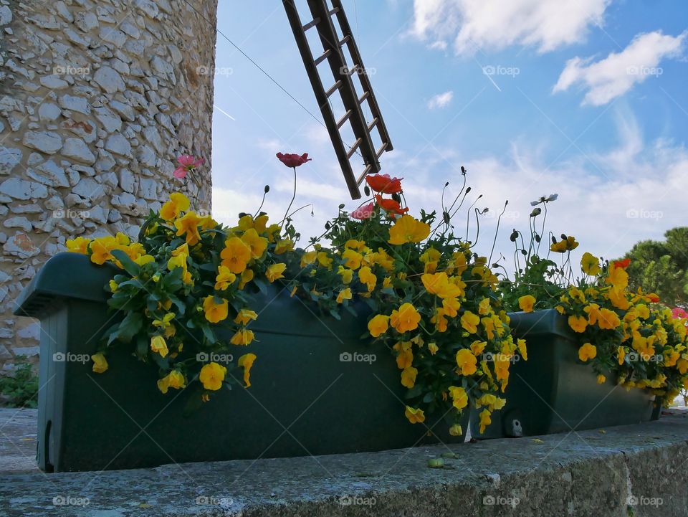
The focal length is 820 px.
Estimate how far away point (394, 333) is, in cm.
122.4
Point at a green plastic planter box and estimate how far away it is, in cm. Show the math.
Pixel: (234, 421)
Endpoints: (41, 371), (460, 439)
Apparent size = √((460 - 41)² + (439 - 371)²) = 424 px
Actual size ≈ 57.3 cm
Depth = focal length × actual size / apparent size = 820 × 57.3 / 424 = 110.8 cm
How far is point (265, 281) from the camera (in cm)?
112.7
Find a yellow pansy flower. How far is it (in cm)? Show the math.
Pixel: (408, 231)
Endpoints: (389, 234), (429, 227)
Apparent size = √((429 - 389)² + (234 - 227)²) = 41 px
Actual size ≈ 6.5 cm
Depth = focal length × actual size / apparent size = 820 × 6.5 / 41 = 130.0 cm
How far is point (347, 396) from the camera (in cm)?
119.3
